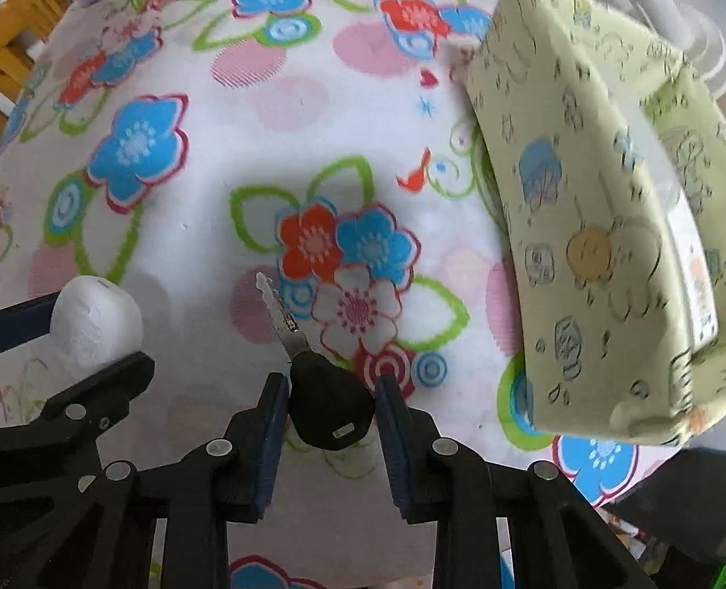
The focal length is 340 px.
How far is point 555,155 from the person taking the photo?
0.107m

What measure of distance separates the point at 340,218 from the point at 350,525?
0.509ft

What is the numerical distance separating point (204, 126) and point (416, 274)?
0.154m

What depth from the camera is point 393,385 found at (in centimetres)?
10.7

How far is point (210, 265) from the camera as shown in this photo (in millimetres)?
158

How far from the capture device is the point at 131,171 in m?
0.165

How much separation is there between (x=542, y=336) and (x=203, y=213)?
17.8 cm

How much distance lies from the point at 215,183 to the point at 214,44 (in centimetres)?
13.4

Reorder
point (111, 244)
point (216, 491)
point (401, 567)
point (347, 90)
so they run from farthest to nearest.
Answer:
point (347, 90) > point (111, 244) > point (401, 567) > point (216, 491)

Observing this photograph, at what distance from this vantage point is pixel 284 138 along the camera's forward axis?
0.172 m

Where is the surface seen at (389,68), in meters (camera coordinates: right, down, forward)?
(0.021, -0.148, 0.185)

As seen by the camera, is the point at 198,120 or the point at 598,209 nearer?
the point at 598,209

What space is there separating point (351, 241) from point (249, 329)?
0.065m

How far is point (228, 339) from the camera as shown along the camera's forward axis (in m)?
0.153

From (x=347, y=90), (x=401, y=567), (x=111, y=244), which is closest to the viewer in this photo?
(x=401, y=567)

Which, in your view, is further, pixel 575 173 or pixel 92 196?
pixel 92 196

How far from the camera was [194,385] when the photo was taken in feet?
0.485

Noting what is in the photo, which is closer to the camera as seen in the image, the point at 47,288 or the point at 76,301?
the point at 76,301

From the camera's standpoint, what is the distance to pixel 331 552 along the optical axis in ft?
0.449

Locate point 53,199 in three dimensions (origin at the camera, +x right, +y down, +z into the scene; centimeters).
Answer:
(-22.1, -7.1, 15.9)

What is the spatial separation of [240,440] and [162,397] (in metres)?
0.100

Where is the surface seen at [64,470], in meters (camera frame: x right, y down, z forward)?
(-0.078, 0.048, 0.054)

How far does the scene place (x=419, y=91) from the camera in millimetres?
182
